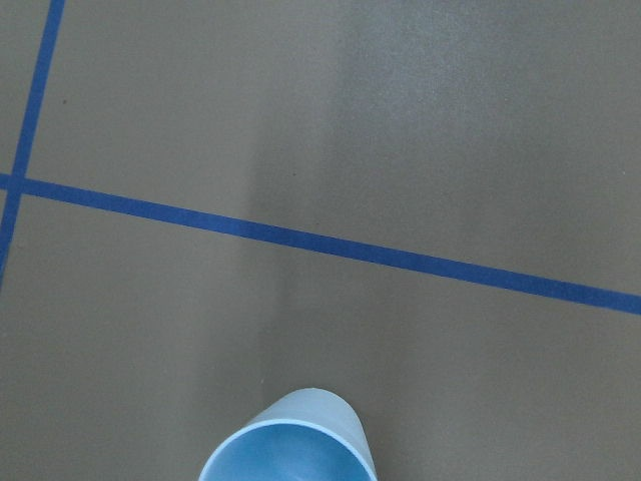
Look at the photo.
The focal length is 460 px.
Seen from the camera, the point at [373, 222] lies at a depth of 261 mm.
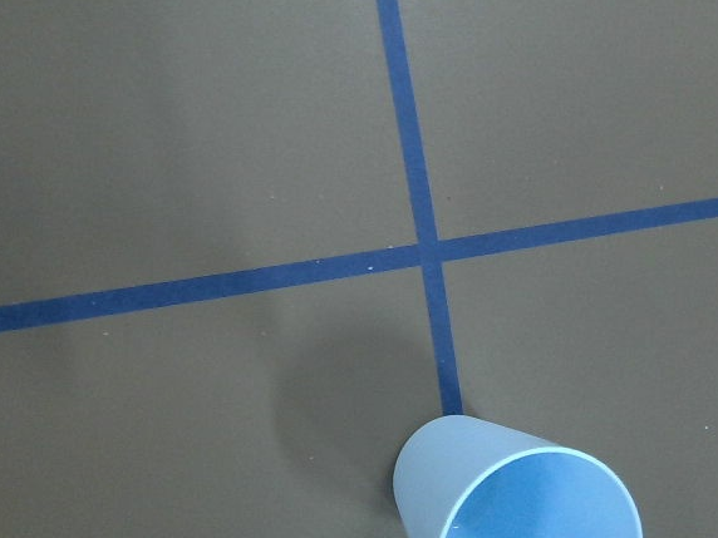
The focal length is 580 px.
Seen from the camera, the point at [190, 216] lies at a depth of 241 mm.
